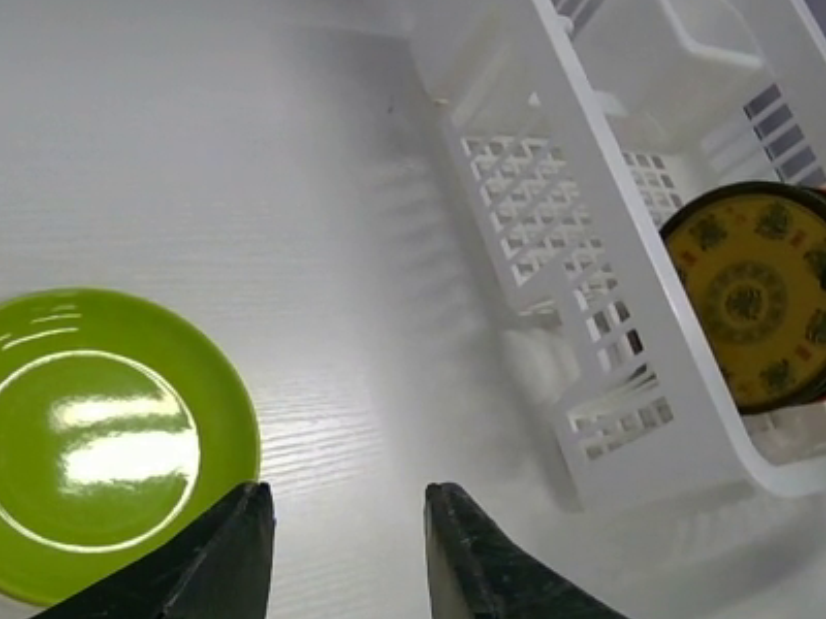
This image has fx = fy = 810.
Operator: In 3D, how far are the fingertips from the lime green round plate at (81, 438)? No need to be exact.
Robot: 26 cm.
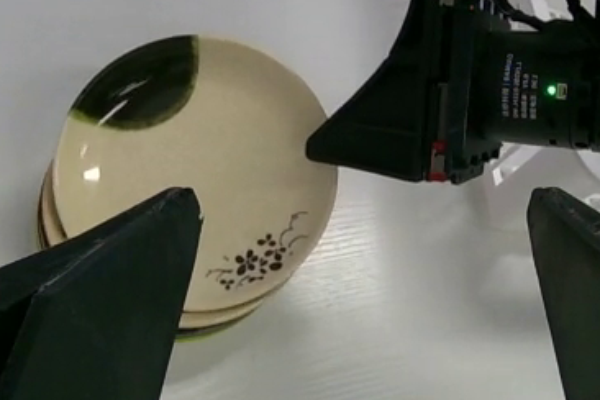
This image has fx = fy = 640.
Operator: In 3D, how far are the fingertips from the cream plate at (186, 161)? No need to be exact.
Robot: 24 cm.
